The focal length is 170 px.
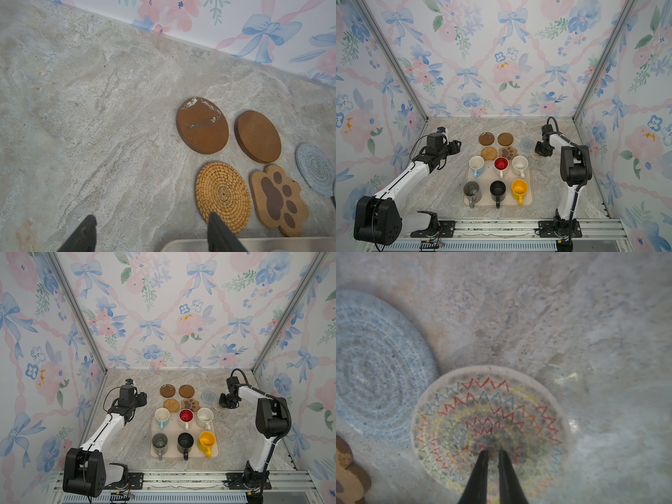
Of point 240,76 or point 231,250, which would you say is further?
point 240,76

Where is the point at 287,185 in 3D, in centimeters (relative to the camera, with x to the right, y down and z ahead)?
(23.4, 11.0, 36.4)

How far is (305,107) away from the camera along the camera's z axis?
51.0cm

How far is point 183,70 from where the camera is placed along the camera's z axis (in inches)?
15.35

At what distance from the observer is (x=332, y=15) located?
1.456 ft

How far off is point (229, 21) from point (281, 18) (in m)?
0.12

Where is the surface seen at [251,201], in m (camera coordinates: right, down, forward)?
(0.148, 0.127, 0.325)

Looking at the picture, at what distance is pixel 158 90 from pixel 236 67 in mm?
245

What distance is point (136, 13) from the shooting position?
0.39 metres

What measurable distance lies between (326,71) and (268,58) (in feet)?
0.69

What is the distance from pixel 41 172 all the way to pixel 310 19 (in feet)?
2.08

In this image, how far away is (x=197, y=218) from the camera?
10.69 inches

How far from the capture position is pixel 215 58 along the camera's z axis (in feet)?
1.47

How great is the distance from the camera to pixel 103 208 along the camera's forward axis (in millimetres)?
224

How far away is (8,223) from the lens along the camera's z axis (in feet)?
0.59

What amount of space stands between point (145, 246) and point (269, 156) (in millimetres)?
293

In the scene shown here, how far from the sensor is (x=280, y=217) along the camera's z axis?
328 mm

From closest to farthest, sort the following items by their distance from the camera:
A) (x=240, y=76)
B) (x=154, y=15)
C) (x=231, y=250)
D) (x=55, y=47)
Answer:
(x=231, y=250) → (x=55, y=47) → (x=154, y=15) → (x=240, y=76)

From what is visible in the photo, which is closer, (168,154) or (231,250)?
(231,250)

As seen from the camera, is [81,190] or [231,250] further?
[81,190]

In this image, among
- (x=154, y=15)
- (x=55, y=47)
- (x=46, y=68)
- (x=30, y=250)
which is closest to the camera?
(x=30, y=250)

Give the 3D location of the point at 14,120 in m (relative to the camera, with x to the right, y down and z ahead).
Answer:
(-0.222, -0.007, 0.221)

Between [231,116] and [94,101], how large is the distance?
288mm
